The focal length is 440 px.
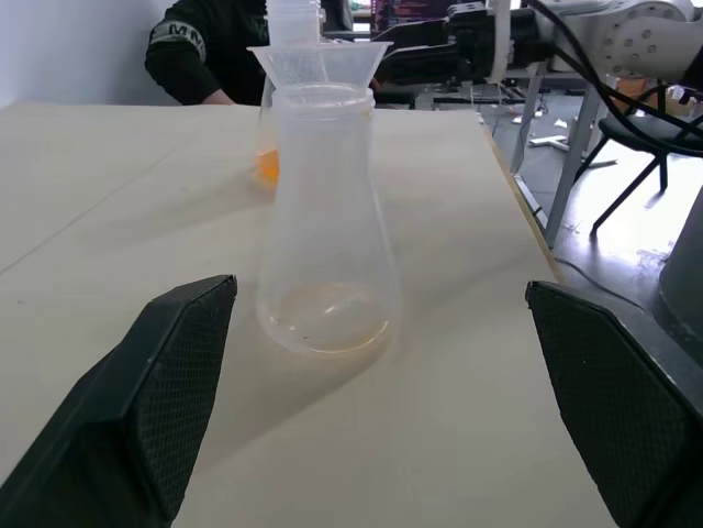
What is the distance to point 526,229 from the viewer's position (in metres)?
0.391

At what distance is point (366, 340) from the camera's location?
0.252 m

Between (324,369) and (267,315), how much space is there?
5.3 centimetres

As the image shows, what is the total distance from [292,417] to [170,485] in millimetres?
152

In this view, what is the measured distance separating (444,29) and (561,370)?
34.1 centimetres

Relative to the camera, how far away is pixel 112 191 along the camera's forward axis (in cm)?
44.0

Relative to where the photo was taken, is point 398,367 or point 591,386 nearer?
point 591,386

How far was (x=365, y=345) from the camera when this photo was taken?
24.9cm

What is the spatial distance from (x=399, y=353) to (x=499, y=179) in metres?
0.314

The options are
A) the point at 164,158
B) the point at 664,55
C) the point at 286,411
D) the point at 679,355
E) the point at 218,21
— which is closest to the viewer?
the point at 679,355

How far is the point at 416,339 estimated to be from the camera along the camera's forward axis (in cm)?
25.6

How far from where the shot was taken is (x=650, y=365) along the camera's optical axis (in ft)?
0.204

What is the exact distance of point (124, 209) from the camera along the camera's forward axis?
1.339 ft

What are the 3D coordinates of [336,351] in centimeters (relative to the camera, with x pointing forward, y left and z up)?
(24.6, 0.8, -4.9)

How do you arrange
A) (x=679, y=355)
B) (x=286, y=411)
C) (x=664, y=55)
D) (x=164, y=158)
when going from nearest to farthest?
(x=679, y=355)
(x=286, y=411)
(x=664, y=55)
(x=164, y=158)

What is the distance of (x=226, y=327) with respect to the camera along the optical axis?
0.316 ft

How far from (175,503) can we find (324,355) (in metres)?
0.178

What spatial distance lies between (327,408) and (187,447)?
153 mm

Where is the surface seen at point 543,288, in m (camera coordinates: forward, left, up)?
(0.097, -0.043, -0.005)

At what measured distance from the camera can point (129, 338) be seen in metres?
0.067

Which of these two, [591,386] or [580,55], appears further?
[580,55]

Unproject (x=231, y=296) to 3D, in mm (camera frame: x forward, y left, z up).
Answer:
(100, 28, -7)
